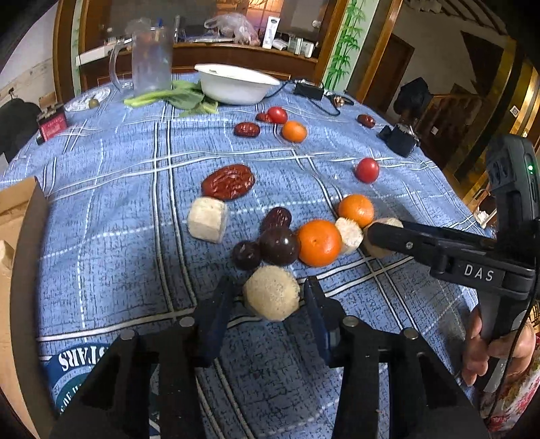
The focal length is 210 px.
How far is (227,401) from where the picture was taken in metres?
0.083

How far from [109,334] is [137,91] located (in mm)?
387

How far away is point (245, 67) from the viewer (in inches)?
26.77

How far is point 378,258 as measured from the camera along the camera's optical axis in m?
0.168

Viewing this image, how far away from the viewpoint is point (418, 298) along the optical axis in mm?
150

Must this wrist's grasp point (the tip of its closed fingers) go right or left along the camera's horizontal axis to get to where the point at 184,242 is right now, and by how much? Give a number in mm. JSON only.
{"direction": "left", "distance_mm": 60}

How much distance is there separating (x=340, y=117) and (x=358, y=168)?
23.4cm

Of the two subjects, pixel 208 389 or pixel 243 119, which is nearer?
pixel 208 389

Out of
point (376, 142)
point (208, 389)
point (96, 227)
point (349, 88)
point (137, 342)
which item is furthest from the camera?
point (349, 88)

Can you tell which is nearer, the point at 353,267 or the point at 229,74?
the point at 353,267

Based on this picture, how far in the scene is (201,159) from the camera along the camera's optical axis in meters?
0.197

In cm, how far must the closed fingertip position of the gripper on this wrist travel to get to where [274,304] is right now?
2.6

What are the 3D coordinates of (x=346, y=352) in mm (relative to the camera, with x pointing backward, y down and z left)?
(-61, 45, -28)

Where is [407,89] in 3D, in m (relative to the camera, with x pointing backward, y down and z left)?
(-1.916, -1.902, -1.909)

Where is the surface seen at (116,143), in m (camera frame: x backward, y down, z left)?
(-0.190, -0.105, 0.189)

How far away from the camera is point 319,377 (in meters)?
0.100

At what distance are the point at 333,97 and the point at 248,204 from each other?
0.468 meters

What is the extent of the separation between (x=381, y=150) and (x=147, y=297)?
403mm

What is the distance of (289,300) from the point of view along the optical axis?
10.9 cm

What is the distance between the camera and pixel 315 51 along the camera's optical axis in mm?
657

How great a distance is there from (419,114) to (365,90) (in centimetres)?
220.9

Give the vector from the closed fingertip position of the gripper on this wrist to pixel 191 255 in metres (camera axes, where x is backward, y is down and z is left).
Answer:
(-0.003, -0.016, 0.052)

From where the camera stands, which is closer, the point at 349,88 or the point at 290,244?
the point at 290,244

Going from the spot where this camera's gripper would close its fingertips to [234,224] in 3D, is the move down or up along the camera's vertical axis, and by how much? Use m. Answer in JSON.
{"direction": "up", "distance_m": 0.037}

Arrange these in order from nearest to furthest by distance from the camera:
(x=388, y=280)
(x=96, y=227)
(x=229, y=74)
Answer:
(x=96, y=227) < (x=388, y=280) < (x=229, y=74)

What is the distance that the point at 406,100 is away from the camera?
1.990 metres

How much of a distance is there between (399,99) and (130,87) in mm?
3307
